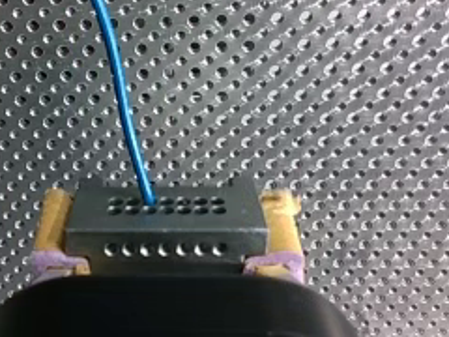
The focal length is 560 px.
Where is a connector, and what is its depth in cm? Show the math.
Position in the image: (163, 227)
Endpoints: (66, 227), (264, 227)
Apparent size = 264 - 66 = 198 px
Physical size: about 3.9 cm
Distance = focal length * physical size / apparent size = 560 * 3.9 / 198 = 11.0 cm
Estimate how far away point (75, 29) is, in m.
0.42
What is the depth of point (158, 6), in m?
0.41
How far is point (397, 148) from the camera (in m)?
0.44
